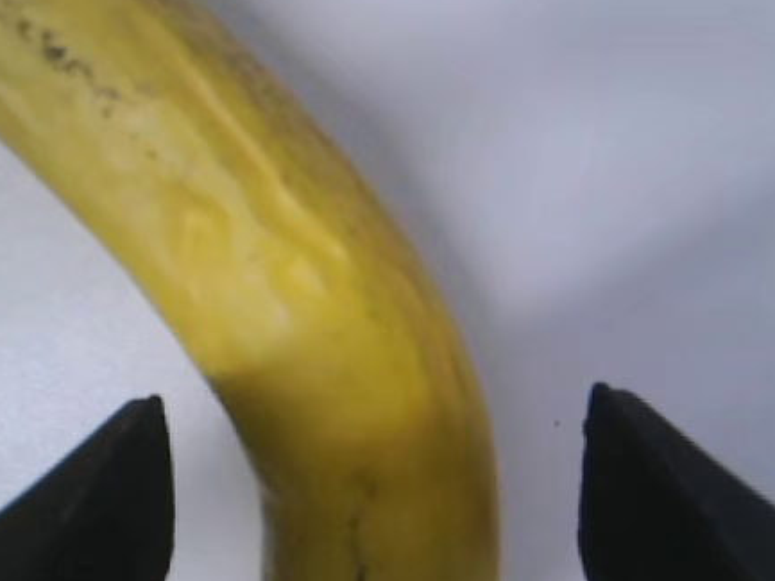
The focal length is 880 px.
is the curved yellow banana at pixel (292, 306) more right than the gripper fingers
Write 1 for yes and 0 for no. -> 0
